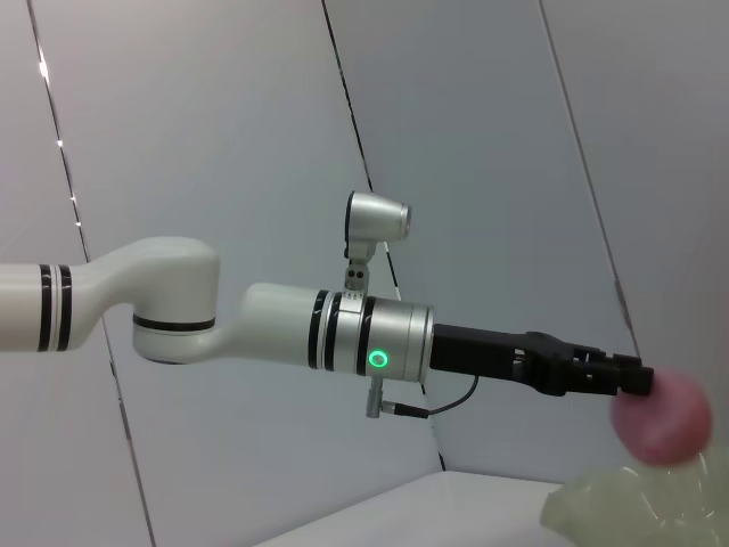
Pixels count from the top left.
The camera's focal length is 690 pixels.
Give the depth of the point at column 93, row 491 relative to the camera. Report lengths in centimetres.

80.6

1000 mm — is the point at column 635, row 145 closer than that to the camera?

Yep.

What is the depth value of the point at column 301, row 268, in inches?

37.8

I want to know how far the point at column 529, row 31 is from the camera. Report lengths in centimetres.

69.6

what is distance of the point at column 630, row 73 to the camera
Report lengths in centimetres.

60.4

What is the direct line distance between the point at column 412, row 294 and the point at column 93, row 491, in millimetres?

474

